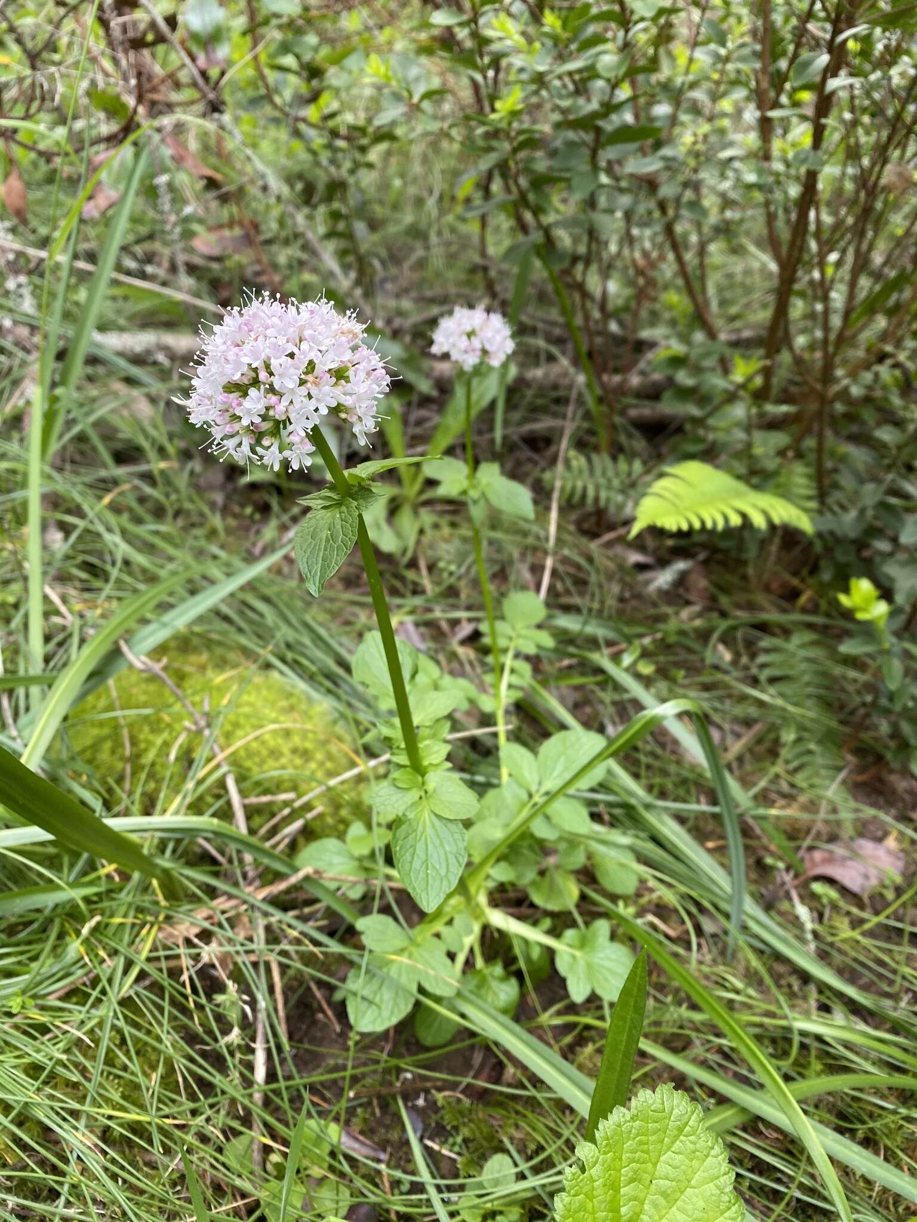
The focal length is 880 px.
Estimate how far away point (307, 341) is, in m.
0.235
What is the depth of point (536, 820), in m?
0.333
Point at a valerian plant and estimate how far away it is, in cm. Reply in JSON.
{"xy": [419, 699], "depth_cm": 30.4}
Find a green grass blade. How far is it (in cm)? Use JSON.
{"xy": [91, 308], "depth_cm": 40.8}
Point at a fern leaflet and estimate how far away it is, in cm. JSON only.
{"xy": [710, 503], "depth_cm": 44.4}
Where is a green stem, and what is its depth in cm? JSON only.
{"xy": [378, 607], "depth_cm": 25.2}
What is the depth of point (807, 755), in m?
0.439
